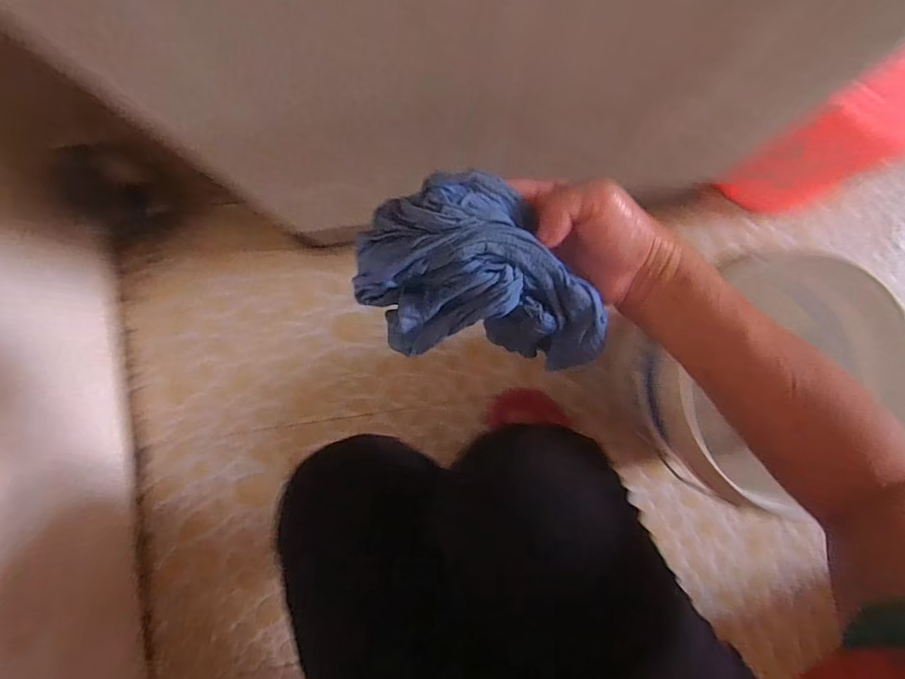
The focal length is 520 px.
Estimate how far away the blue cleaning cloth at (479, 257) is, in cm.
31.4
